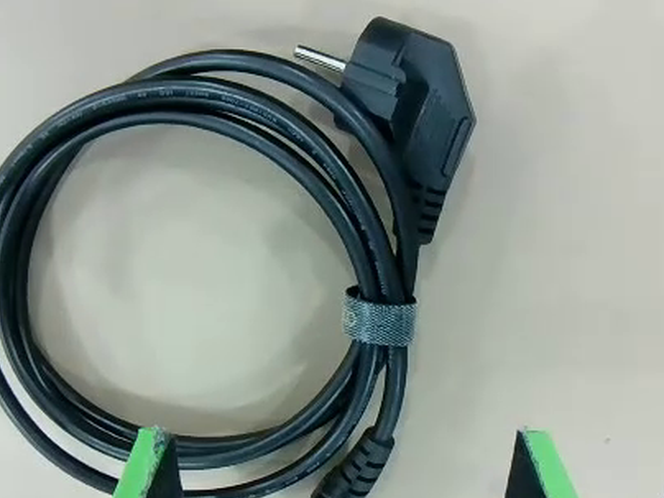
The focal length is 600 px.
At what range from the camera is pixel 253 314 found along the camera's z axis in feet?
0.66

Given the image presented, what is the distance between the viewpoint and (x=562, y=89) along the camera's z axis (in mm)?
188

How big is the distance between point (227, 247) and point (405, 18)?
9.6cm

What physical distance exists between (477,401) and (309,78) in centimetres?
12.4

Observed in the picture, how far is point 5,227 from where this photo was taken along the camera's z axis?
184mm

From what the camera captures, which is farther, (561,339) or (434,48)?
(561,339)

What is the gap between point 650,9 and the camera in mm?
183

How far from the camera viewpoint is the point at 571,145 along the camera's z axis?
0.624ft

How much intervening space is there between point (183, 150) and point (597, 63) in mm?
145

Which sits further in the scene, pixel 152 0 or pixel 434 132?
pixel 152 0

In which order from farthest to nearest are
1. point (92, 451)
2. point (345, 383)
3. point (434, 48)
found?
point (92, 451)
point (345, 383)
point (434, 48)

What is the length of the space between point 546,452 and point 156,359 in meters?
0.14

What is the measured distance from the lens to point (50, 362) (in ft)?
0.67

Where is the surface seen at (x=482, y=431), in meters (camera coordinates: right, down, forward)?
(0.055, 0.066, 0.204)

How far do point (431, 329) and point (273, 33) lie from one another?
0.11m

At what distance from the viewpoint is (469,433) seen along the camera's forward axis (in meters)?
0.20

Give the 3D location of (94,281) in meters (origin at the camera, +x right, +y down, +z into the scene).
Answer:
(-0.084, 0.011, 0.200)

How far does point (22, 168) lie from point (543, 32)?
178 millimetres

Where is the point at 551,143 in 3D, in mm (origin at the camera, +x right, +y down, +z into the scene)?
(74, -36, 190)

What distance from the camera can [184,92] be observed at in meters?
0.17

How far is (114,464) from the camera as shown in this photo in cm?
21.0

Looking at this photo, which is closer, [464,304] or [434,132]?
[434,132]

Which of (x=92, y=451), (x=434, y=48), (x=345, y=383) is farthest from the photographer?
(x=92, y=451)
